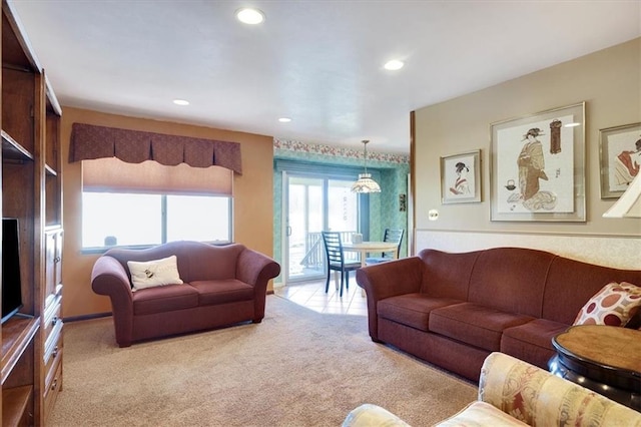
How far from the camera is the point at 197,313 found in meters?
3.59

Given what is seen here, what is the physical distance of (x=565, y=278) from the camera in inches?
101

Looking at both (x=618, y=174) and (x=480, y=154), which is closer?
(x=618, y=174)

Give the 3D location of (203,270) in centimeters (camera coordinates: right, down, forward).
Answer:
(-140, 68, 421)

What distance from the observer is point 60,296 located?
2.51 m

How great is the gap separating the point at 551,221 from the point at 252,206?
3.72 meters

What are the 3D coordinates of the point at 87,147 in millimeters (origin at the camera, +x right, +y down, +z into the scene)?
(-2637, -743, 3969)

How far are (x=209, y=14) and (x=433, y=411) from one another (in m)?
2.79

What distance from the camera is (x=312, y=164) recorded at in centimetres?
651

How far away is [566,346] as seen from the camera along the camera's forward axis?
1.55 meters

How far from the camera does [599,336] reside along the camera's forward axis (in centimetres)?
165

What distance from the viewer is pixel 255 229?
524 cm

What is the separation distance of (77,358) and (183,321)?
89 centimetres

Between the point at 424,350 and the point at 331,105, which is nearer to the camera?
the point at 424,350

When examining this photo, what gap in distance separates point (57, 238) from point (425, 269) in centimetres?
312

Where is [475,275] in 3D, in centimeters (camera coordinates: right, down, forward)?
(138, 55, 313)

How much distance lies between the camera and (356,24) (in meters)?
2.21

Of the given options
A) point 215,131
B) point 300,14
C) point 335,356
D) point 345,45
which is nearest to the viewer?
point 300,14

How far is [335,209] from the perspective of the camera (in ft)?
22.9

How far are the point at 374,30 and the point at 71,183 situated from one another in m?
3.69

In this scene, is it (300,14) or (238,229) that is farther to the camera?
(238,229)

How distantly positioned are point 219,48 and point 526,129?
2608 millimetres

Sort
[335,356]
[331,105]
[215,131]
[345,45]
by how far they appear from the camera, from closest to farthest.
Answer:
[345,45] → [335,356] → [331,105] → [215,131]
